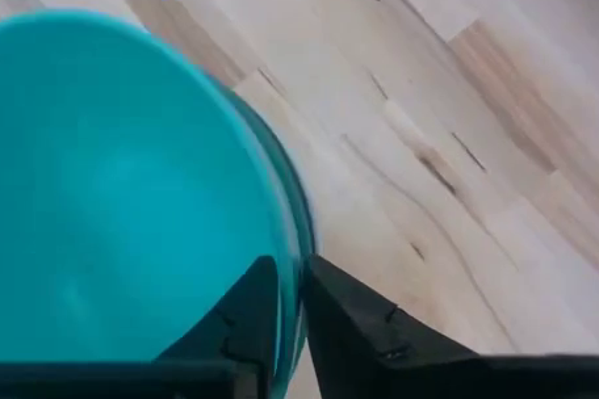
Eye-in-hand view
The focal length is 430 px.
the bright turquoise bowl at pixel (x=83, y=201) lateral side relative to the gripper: left
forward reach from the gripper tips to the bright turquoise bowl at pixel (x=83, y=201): 53 mm
